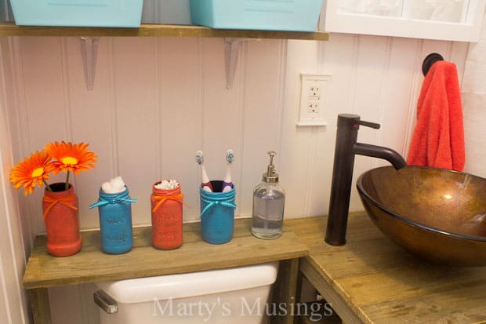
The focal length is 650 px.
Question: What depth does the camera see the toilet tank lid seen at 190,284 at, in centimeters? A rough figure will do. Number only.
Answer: 135

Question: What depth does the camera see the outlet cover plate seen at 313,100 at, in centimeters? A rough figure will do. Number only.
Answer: 156

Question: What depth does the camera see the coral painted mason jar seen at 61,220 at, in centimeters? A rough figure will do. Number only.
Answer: 133

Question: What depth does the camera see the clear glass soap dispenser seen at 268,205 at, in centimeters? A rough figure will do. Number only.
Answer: 148

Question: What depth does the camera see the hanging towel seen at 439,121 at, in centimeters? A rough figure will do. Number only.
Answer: 158

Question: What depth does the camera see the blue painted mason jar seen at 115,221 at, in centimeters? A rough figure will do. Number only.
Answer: 135

